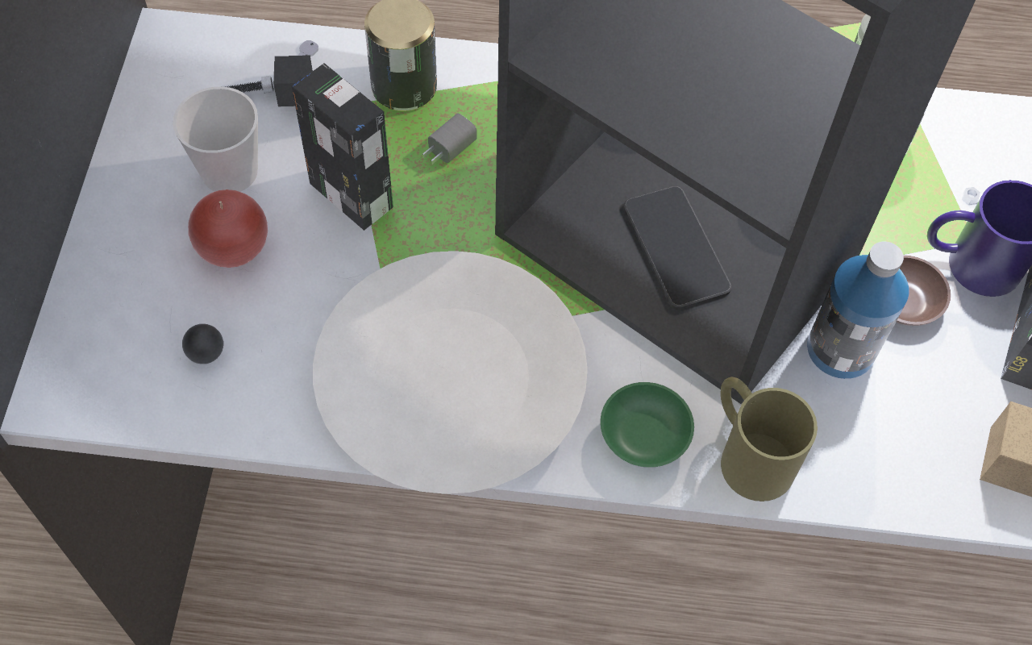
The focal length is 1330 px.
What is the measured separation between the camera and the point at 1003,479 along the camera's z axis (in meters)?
1.259

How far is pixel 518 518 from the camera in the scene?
2080 millimetres

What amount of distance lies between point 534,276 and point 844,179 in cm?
39.3

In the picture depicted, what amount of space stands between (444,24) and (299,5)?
28.8 cm

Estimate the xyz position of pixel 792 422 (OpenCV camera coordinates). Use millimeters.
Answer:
(258, 94, 1244)

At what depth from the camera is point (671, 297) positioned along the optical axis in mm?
1347

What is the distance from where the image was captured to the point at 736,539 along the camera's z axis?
2070mm

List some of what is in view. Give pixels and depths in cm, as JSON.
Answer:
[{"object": "plate", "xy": [450, 372], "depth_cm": 131.6}, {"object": "bottle", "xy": [859, 312], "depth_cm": 122.4}]

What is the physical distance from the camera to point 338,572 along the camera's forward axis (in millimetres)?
2029

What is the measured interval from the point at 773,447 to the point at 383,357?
1.286ft

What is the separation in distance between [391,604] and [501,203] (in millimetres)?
873

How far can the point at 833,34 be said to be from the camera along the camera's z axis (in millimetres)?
1182

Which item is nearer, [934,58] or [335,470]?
[934,58]

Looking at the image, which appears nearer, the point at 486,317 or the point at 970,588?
the point at 486,317

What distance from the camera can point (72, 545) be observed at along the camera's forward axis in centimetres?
151.5

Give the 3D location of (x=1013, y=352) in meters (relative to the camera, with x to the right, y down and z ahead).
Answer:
(0.492, 0.030, 1.316)

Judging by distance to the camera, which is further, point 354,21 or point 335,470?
point 354,21

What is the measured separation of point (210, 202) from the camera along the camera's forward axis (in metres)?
1.329
